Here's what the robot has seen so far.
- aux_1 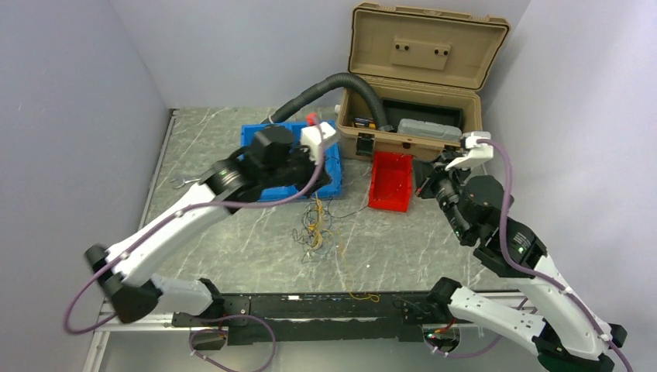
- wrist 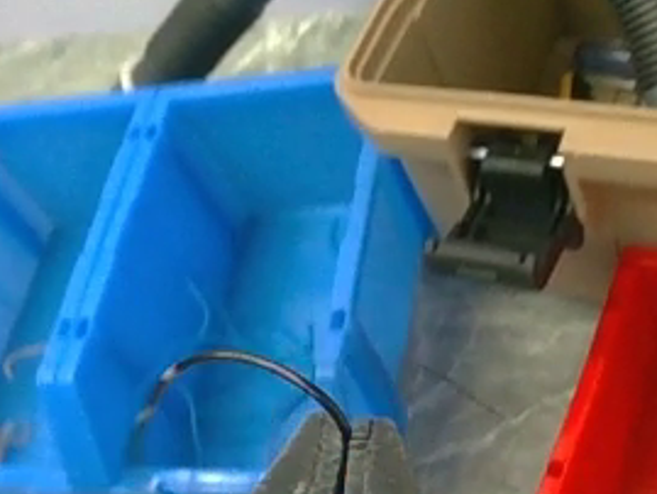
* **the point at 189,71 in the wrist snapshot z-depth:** 28.3 inches
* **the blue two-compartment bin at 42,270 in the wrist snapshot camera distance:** 29.6 inches
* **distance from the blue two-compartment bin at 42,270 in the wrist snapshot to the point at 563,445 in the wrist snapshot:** 16.7 inches
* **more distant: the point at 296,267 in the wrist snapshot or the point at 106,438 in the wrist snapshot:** the point at 296,267 in the wrist snapshot
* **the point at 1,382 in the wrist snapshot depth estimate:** 27.4 inches
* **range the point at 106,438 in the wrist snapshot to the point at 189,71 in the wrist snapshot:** 10.7 inches
